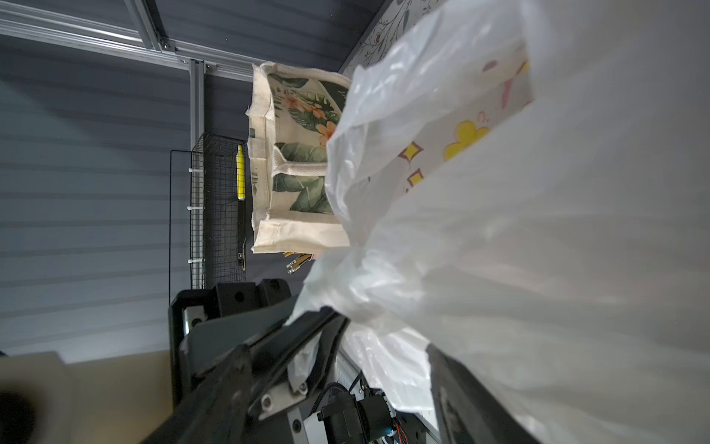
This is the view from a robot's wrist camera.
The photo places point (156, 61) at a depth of 62.1cm.
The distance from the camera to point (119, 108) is 59.0cm.
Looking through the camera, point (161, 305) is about 60.6cm away.
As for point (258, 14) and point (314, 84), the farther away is point (258, 14).
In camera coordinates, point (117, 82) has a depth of 59.1cm.
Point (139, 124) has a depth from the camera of 60.5cm.
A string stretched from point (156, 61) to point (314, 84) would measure 52.5cm.
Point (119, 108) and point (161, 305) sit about 45.3cm from each other.
